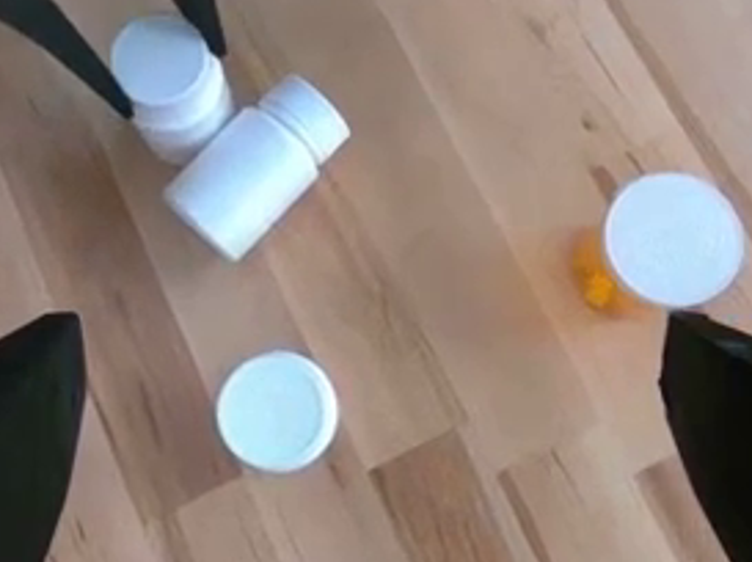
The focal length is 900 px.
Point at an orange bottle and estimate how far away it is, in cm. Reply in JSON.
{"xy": [659, 249], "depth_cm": 29.3}
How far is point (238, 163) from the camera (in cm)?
33.8
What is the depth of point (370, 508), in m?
0.341
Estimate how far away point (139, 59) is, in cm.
31.8
